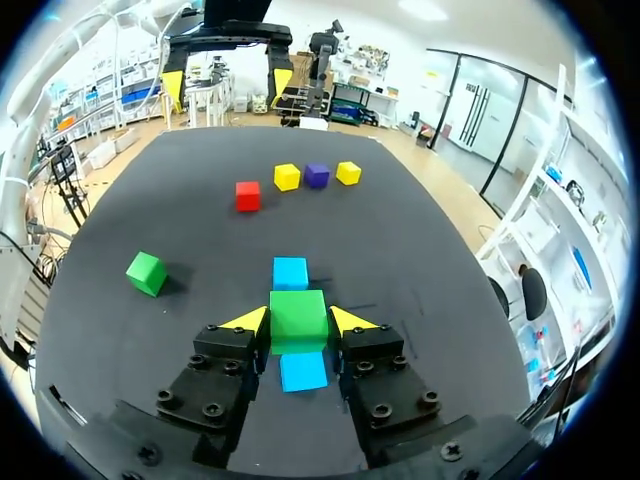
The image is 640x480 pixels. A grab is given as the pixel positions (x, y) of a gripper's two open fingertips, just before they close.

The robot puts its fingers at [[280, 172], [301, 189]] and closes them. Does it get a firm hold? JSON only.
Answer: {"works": true}

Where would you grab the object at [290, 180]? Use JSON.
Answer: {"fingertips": [[270, 183], [300, 178]]}

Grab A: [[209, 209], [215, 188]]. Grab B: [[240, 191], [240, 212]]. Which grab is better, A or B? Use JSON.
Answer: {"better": "B", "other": "misses"}

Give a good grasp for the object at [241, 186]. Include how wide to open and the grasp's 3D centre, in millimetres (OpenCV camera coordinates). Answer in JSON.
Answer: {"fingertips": [[229, 202], [266, 200]], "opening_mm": 52, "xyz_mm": [-80, -44, 283]}

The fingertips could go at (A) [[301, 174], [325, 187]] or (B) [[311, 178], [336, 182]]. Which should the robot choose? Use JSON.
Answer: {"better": "A", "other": "finger_hits_object"}

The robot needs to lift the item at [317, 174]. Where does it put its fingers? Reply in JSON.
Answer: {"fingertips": [[295, 174], [335, 182]]}

